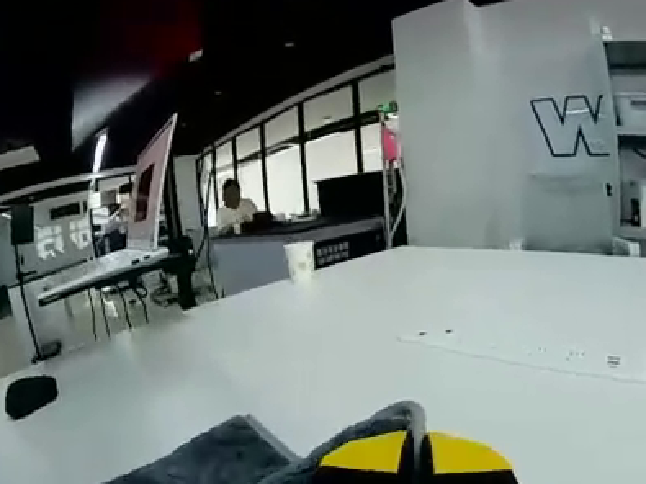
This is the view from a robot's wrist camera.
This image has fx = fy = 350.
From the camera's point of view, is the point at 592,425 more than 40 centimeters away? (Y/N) N
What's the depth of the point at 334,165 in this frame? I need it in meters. about 4.317 meters
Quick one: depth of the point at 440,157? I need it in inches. about 97.8 inches
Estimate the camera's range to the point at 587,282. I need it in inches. about 19.0 inches
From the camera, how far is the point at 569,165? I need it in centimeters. about 192.2 centimeters
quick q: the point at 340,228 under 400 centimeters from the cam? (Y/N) Y
